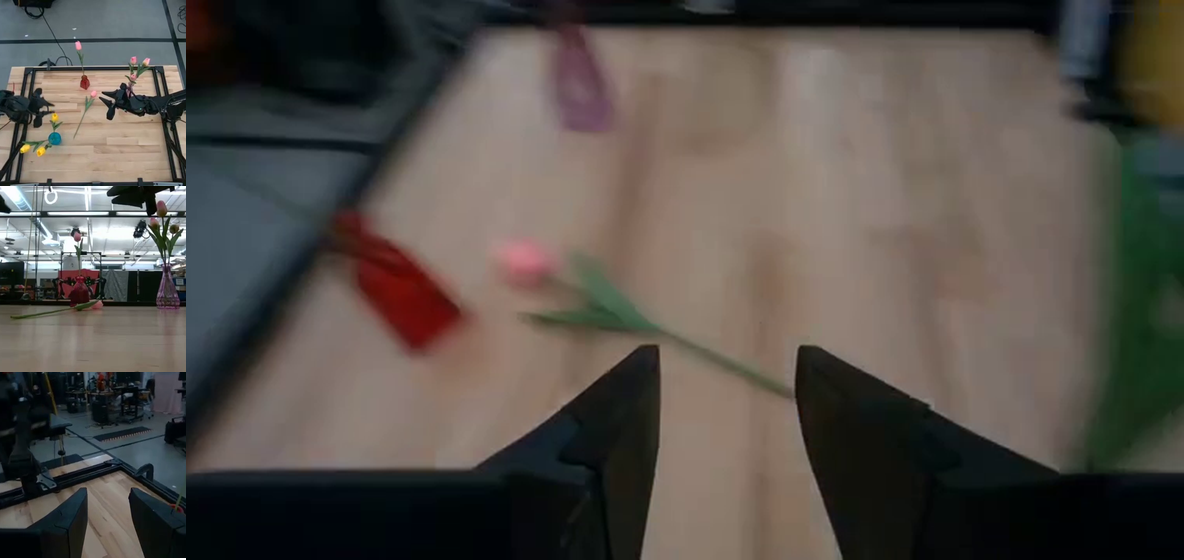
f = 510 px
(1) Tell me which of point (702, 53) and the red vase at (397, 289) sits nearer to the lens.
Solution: The red vase at (397, 289)
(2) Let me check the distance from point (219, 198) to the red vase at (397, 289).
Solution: 202.6 cm
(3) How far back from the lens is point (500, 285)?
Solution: 42.5 cm
